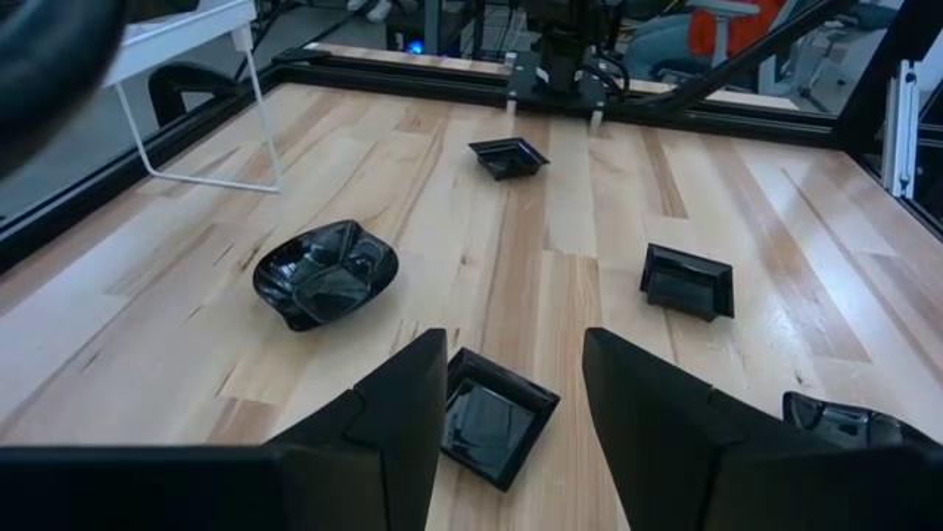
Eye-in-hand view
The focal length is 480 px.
Which direction, right or left, gets the glossy black plate at x=329, y=270 over to the dark plate at x=498, y=410?
Answer:
right
Estimate the width of the glossy black plate at x=329, y=270: is it below 100 mm? Write 1 for yes and 0 for no.
Answer:
1
in the photo, does the glossy black plate at x=329, y=270 have to go down or up to get to the dark plate at x=498, y=410?
Answer:
down
